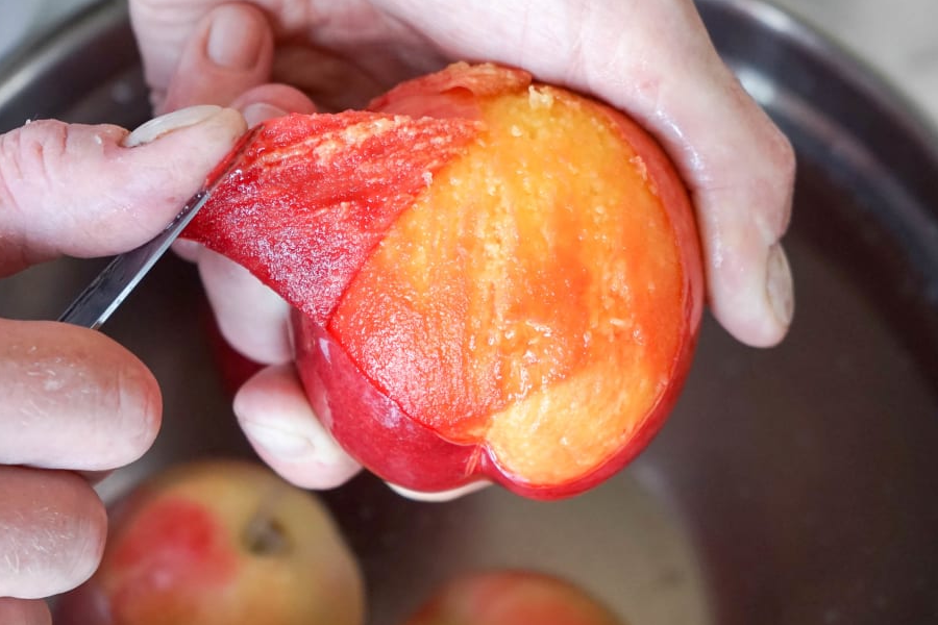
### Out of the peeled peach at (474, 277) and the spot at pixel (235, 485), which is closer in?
The peeled peach at (474, 277).

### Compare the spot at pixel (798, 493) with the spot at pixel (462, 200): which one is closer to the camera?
The spot at pixel (462, 200).

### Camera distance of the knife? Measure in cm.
Roughly 25.6 centimetres.

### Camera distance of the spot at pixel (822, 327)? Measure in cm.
Roughly 34.9 centimetres.

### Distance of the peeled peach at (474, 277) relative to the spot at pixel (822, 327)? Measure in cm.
Roughly 11.6 centimetres.

